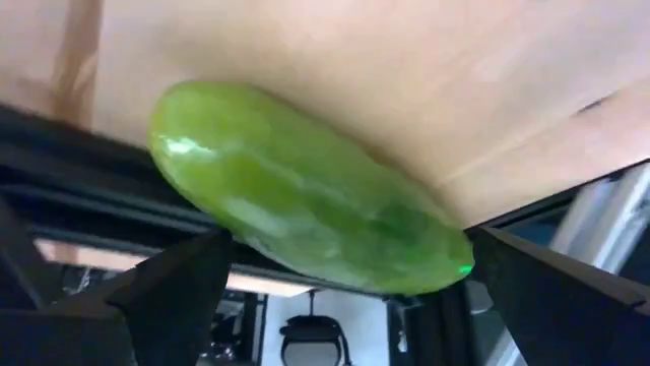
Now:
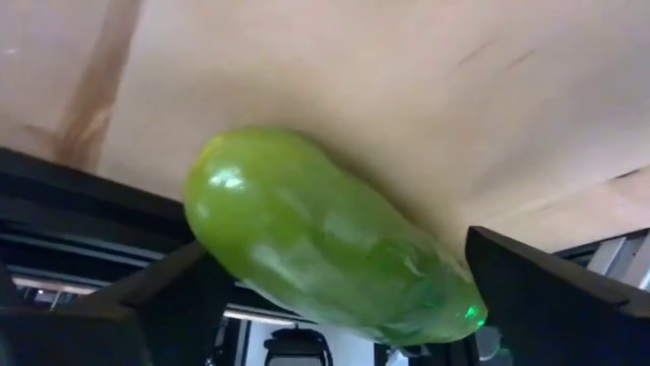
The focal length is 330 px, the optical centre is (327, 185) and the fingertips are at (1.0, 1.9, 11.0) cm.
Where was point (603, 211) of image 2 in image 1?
[577, 150]
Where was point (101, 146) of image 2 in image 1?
[92, 97]
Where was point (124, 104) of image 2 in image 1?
[106, 52]
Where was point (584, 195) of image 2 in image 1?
[555, 131]
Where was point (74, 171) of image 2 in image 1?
[70, 122]
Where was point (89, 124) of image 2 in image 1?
[79, 75]
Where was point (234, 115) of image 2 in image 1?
[203, 64]
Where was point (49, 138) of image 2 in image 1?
[46, 93]
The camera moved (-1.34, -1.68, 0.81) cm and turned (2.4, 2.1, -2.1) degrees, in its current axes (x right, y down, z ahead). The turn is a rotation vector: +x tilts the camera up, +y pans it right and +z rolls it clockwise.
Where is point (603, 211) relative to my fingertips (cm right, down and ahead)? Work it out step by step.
Match in image 1: (577, 150)
Lens distortion: small
With the camera's turn undone = (577, 150) rotated by (-2.4, -2.1, 2.1) degrees = (559, 173)
Shift in x = 559 − 603 = -44 px
Pixels from centre = 559 − 327 = 232 px
Depth = (focal length × move right − pixels from centre × move ahead) / shift = (330 × (-1.34) − 232 × 0.81) / (-44) = (-442.2 − 187.92) / (-44) = -630.12 / (-44) = 14.3 cm
Right of the camera ≈ 12.2 cm
Down from the camera ≈ 1.1 cm
From the fingertips = (right, down, depth) − fingertips = (12.2, 1.1, 14.3) − (1.0, 1.9, 11.0) = (11.2, -0.8, 3.3) cm
Between the fingers? no
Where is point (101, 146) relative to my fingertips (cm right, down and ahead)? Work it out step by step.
Match in image 1: (92, 97)
Lens distortion: small
With the camera's turn undone = (92, 97) rotated by (-2.4, -2.1, 2.1) degrees = (79, 101)
Shift in y = 101 − 146 = -45 px
Pixels from centre = 101 − 185 = -84 px
Depth = (focal length × move down − pixels from centre × move ahead) / shift = (330 × (-1.68) − (-84) × 0.81) / (-45) = (-554.4 − (-68.04)) / (-45) = -486.36 / (-45) = 10.8 cm
Right of the camera = (x − centre x) × depth / focal length = (101 − 327) × 10.8 / 330 = -7.4 cm
Down from the camera = (y − centre y) × depth / focal length = (146 − 185) × 10.8 / 330 = -1.3 cm
From the fingertips = (right, down, depth) − fingertips = (-7.4, -1.3, 10.8) − (1.0, 1.9, 11.0) = (-8.4, -3.2, -0.2) cm
Between the fingers? no
